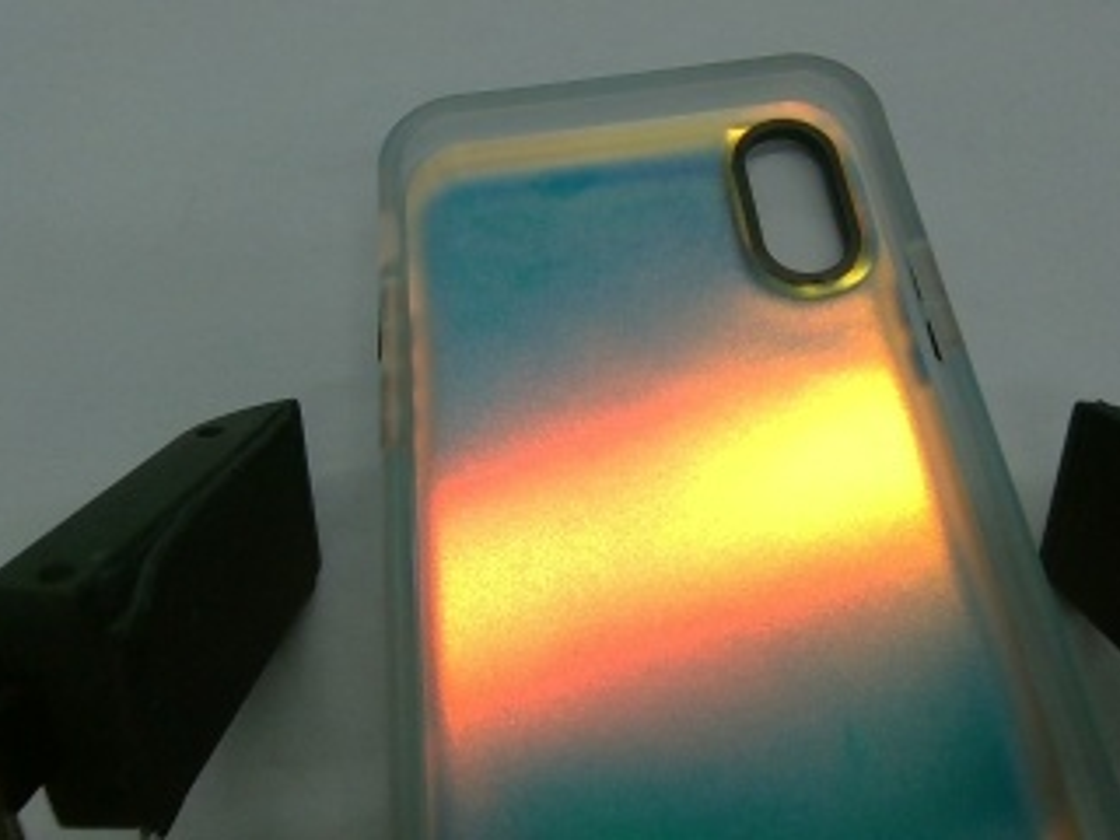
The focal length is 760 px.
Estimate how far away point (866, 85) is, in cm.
12.7
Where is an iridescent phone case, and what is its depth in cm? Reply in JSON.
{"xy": [698, 474], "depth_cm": 10.1}
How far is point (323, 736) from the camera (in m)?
0.090
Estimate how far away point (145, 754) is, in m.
0.060
